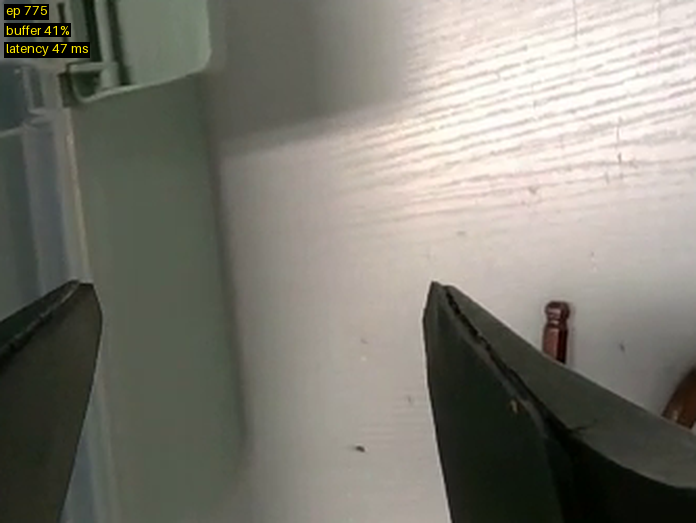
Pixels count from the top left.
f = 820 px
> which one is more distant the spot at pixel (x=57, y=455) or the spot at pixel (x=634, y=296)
the spot at pixel (x=634, y=296)
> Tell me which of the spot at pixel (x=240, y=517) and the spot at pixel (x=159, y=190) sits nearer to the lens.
the spot at pixel (x=159, y=190)
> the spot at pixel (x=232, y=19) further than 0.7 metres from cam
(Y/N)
N
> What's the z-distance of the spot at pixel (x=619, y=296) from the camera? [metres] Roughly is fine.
0.29 metres
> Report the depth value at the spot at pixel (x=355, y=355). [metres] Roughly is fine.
0.33 metres
